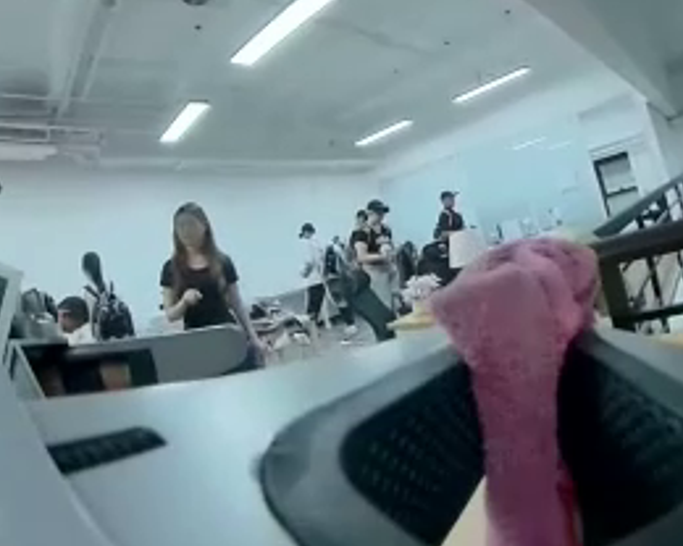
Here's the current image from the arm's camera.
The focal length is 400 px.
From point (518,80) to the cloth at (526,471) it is 6.0m.
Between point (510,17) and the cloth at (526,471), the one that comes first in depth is the cloth at (526,471).
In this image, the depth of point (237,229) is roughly 6.3m.
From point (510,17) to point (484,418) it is 5.2m.
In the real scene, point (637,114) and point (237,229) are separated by 6.0m, point to point.
